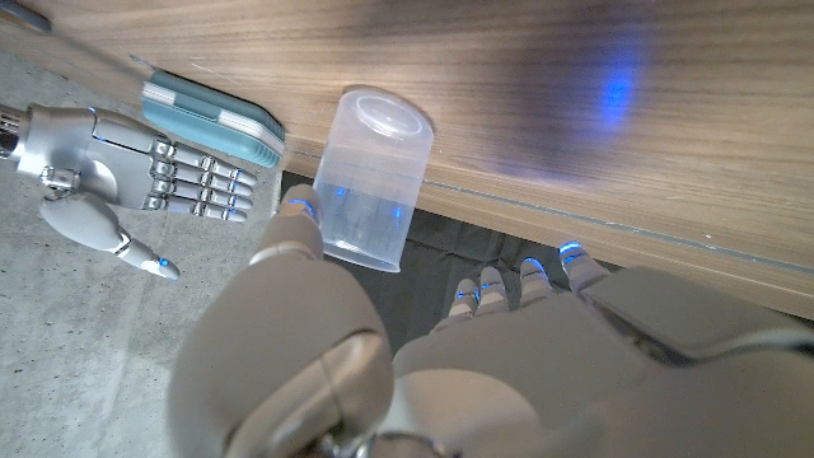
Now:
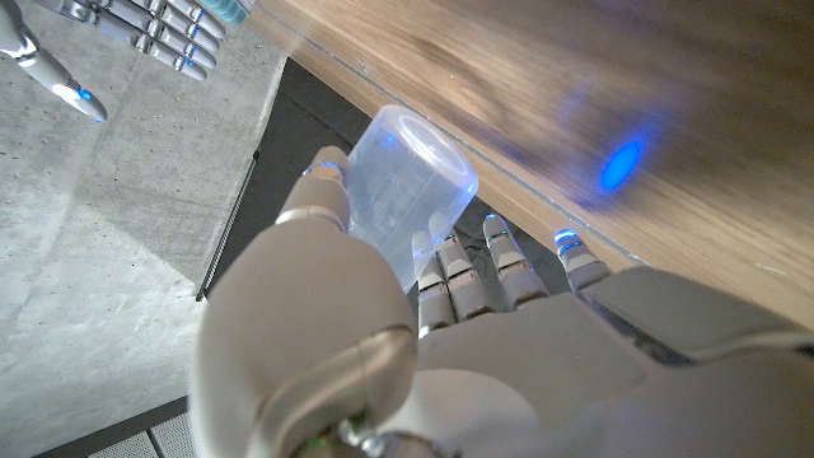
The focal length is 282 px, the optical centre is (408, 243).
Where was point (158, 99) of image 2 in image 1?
[187, 242]
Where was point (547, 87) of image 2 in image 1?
[509, 146]
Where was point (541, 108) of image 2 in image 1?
[509, 156]
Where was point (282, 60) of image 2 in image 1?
[279, 174]
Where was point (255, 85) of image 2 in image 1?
[260, 202]
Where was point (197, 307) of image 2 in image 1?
hidden
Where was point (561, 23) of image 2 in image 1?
[507, 120]
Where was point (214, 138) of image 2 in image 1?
[235, 257]
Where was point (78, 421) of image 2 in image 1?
out of view
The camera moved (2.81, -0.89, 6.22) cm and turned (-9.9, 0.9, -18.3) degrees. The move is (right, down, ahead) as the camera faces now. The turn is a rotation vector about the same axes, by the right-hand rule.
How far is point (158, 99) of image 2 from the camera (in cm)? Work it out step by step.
In image 1: (187, 242)
Lens distortion: small, but non-square pixels can throw off triangulation
Estimated depth ~ 64.5 cm
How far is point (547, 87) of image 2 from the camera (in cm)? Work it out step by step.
In image 1: (509, 146)
Lens distortion: small, but non-square pixels can throw off triangulation
Estimated depth ~ 10.9 cm
